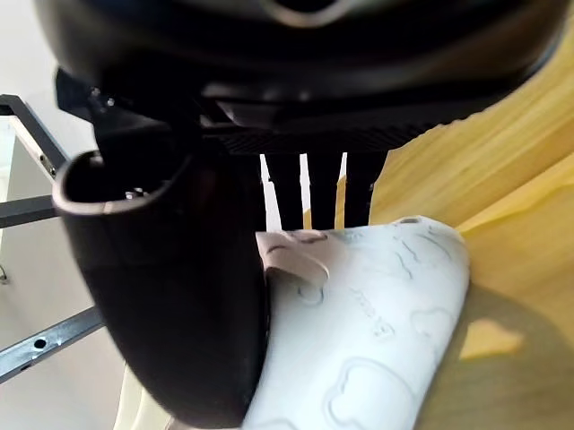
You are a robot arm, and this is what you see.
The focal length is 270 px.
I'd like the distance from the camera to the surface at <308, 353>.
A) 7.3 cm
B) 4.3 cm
A
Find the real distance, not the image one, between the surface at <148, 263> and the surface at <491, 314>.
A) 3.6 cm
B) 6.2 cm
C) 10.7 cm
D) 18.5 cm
C
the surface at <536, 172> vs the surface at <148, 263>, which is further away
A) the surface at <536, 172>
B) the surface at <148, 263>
A
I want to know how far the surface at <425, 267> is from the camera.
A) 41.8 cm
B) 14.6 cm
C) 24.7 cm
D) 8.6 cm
D
